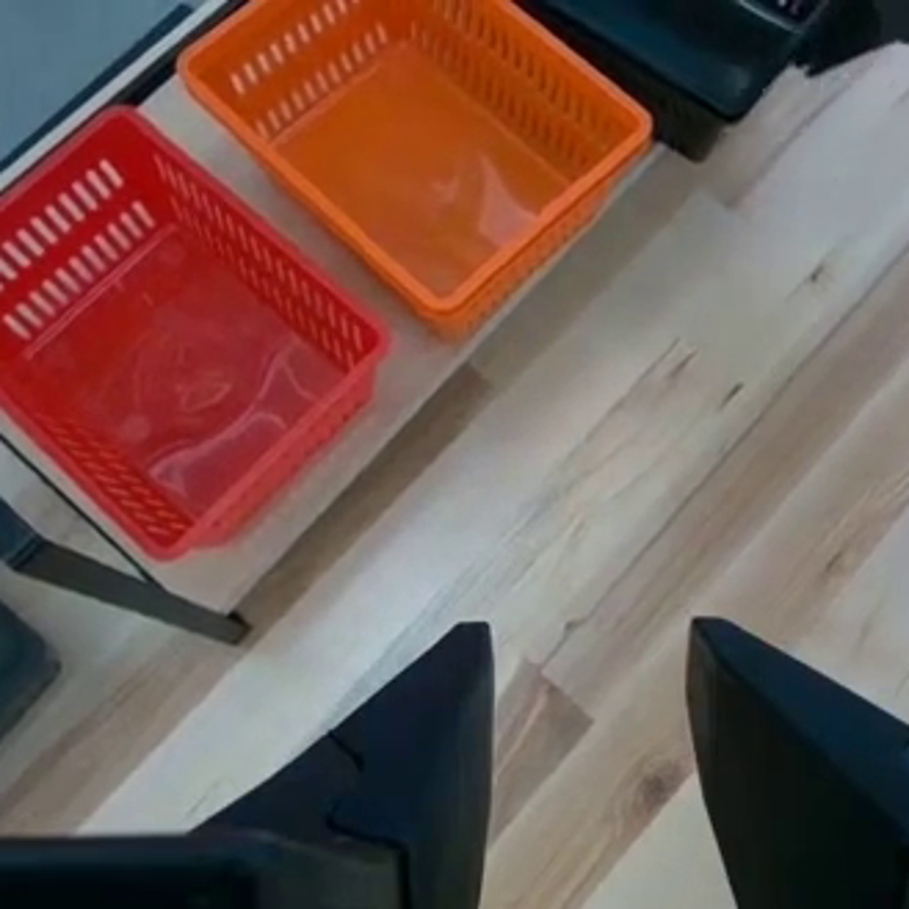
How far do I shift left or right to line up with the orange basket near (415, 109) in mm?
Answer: left: 52 mm
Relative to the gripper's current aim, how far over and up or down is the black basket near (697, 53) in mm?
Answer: right: 67 mm; up: 105 mm
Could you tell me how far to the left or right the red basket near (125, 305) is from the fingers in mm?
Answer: left: 176 mm
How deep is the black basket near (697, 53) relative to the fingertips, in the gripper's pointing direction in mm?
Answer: about 308 mm
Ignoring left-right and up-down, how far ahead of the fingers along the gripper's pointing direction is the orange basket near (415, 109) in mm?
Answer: about 347 mm
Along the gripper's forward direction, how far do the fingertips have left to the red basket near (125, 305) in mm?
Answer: about 295 mm
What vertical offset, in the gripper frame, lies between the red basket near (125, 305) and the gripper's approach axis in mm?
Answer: up: 6 mm
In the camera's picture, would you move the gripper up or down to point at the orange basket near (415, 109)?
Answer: up
